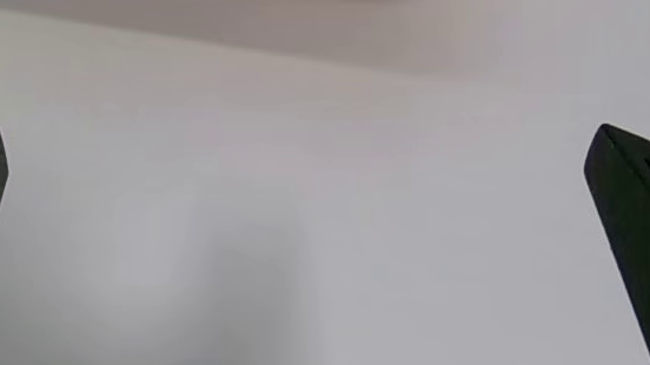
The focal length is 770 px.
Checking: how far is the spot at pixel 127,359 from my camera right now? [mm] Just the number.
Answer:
225
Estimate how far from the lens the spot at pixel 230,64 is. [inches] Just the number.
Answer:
11.7
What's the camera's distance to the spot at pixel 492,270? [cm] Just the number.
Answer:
28.0
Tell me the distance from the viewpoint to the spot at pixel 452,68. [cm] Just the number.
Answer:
32.9
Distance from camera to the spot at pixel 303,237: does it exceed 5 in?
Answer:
yes
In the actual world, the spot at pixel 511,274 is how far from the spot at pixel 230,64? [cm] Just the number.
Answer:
13.0
